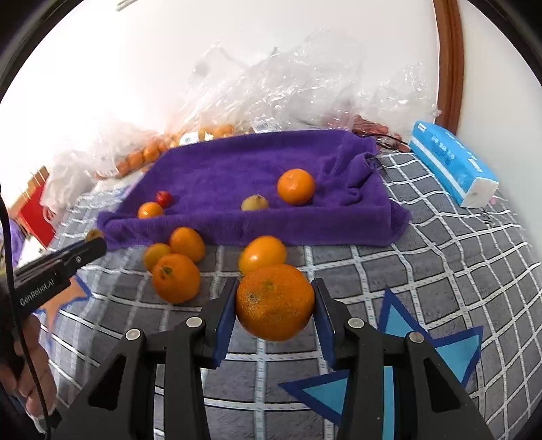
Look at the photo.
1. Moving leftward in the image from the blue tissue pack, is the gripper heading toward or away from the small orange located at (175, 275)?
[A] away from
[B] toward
B
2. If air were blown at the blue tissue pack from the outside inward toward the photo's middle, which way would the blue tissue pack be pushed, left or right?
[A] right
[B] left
B
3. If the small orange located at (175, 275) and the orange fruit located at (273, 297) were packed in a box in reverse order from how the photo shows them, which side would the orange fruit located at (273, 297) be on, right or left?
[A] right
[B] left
B
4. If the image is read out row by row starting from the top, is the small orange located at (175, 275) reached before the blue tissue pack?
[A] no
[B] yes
A
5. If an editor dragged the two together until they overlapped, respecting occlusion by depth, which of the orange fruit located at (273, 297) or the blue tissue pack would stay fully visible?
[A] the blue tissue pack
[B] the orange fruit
B
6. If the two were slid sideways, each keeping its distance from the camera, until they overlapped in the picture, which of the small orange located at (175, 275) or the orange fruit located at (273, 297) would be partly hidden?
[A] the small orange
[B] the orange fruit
A
